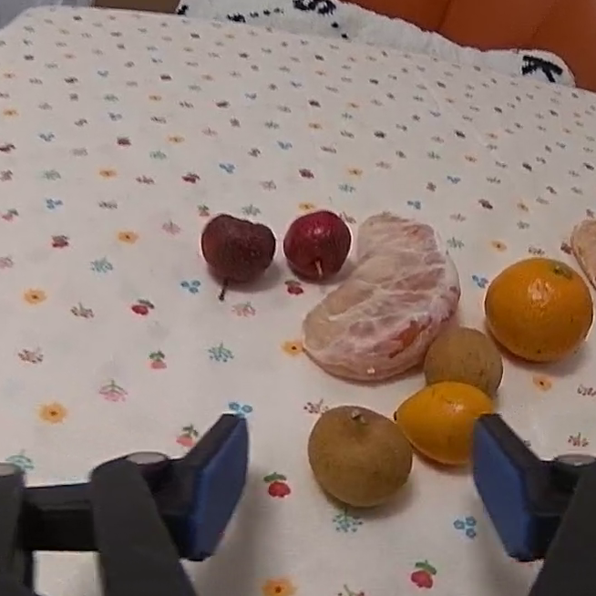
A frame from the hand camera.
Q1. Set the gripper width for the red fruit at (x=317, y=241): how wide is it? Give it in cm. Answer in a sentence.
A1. A grasp on the red fruit at (x=317, y=241) requires a jaw opening of about 2.5 cm.

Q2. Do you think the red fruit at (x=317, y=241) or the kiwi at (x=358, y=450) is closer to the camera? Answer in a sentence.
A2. From the camera's viewpoint, the closer of the red fruit at (x=317, y=241) and the kiwi at (x=358, y=450) is the kiwi.

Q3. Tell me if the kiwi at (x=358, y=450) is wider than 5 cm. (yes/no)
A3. No.

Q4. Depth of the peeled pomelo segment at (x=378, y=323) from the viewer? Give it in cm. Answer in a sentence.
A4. The peeled pomelo segment at (x=378, y=323) sits 21.3 cm from the camera.

